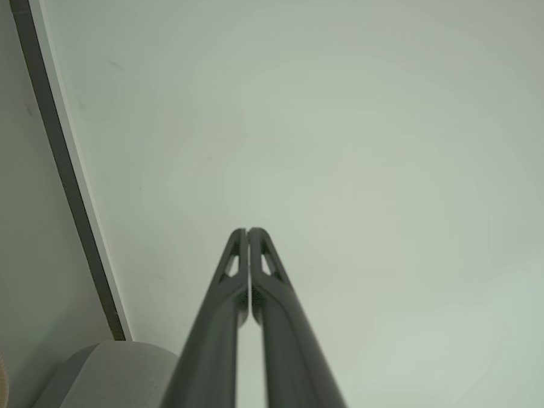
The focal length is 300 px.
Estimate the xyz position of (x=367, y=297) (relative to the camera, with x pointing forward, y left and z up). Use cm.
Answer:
(87.5, -27.7, -27.3)

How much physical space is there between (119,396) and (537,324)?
120.5 centimetres

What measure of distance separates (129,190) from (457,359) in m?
1.158

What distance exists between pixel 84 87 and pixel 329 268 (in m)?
0.744

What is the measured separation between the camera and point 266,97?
0.634m

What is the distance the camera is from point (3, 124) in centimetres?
51.4

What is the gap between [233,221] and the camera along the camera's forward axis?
2.461 feet

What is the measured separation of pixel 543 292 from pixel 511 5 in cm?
78.1

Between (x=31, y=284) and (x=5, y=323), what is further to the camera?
(x=31, y=284)

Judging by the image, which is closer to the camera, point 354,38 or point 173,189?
point 354,38

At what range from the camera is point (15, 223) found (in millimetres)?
544

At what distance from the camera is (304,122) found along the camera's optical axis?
660 mm

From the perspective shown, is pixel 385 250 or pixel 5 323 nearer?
pixel 5 323

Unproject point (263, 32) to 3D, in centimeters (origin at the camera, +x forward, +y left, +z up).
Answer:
(58.4, 1.7, 33.7)

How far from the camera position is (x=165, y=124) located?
2.113 feet

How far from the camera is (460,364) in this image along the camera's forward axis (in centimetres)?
101.5

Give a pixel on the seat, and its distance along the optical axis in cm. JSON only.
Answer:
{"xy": [115, 376], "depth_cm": 60.2}

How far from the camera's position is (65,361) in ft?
2.234
